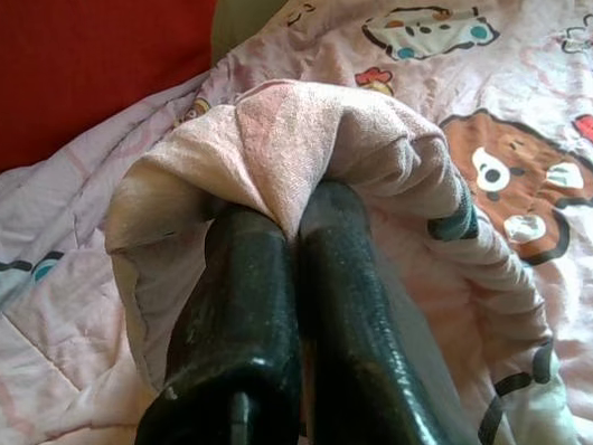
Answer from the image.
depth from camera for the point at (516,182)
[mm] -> Close to 500 mm.
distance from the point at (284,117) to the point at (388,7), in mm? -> Around 781 mm, point to point.
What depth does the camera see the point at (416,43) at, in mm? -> 695 mm, roughly.
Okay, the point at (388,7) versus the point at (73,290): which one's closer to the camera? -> Going with the point at (73,290).
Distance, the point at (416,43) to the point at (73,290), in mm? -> It comes to 596 mm.
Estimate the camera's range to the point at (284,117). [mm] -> Its depth is about 85 mm.
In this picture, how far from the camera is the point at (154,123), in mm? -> The point at (154,123) sits about 583 mm away.
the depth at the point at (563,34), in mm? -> Maybe 676 mm.
